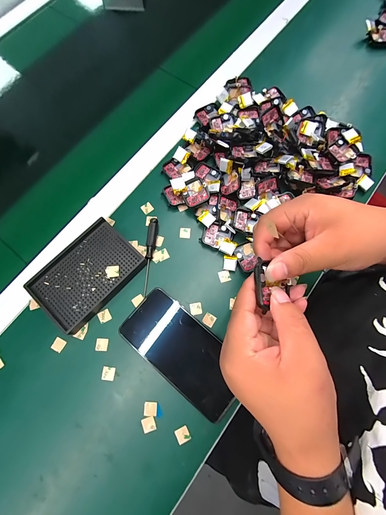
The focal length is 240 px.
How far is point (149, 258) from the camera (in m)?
0.33
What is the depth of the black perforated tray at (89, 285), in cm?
33.1
